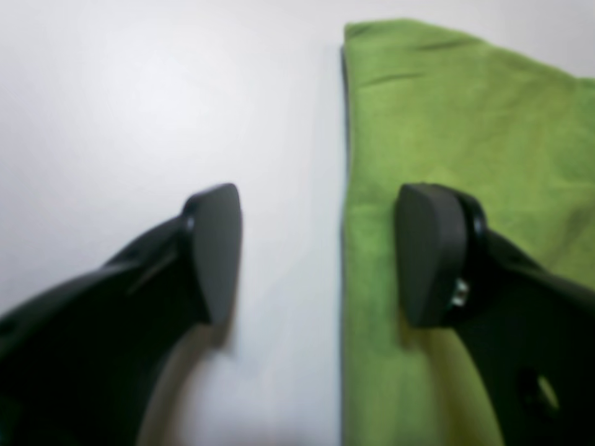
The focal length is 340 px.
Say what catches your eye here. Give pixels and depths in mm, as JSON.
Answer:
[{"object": "T-shirt", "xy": [526, 161], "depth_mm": 139}]

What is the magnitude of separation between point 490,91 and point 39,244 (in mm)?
189

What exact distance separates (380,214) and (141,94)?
0.105m

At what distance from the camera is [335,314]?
0.135 metres

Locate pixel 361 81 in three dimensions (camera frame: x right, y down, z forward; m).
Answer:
(0.027, -0.059, 0.138)

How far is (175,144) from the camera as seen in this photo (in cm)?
13.7

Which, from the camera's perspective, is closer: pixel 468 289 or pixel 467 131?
pixel 468 289

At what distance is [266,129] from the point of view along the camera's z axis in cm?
14.2

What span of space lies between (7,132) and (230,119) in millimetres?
80

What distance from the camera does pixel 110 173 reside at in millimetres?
133

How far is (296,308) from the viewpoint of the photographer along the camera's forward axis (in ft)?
0.440

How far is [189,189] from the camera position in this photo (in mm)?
135

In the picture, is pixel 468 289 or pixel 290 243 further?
pixel 290 243

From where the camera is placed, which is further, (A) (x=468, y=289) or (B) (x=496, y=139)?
(B) (x=496, y=139)

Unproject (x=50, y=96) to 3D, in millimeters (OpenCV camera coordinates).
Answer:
(-93, -48, 133)

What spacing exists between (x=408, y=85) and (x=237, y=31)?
0.251 ft

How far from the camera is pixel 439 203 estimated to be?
0.262 ft

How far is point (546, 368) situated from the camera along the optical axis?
0.193ft
